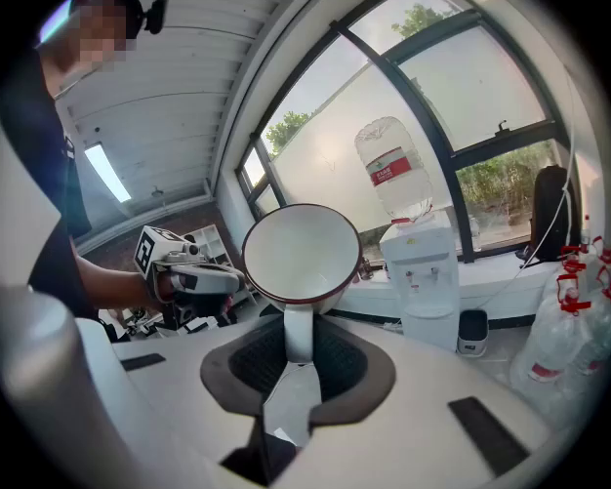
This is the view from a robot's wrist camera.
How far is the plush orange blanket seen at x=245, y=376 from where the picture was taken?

Not found.

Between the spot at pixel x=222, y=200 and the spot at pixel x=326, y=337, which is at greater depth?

The spot at pixel x=222, y=200.

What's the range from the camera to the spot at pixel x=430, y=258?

About 487 mm.

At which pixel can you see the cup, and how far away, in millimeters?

x=300, y=255, 102 mm

